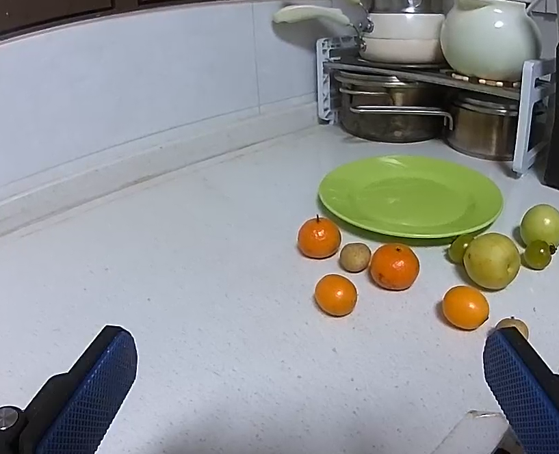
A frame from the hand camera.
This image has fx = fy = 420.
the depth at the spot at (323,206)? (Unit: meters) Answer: The z-distance from the camera to the spot at (323,206) is 0.502 meters.
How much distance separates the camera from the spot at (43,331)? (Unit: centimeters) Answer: In camera coordinates, the spot at (43,331) has a depth of 33.1 centimeters.
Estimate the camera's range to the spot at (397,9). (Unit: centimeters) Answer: From the viewpoint of this photo, the spot at (397,9) is 60.6 centimeters away.
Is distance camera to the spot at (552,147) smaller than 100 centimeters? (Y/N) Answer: Y
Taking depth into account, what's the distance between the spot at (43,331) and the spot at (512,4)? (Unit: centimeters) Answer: The spot at (43,331) and the spot at (512,4) are 67.1 centimeters apart.
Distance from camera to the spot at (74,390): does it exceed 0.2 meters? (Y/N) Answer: N
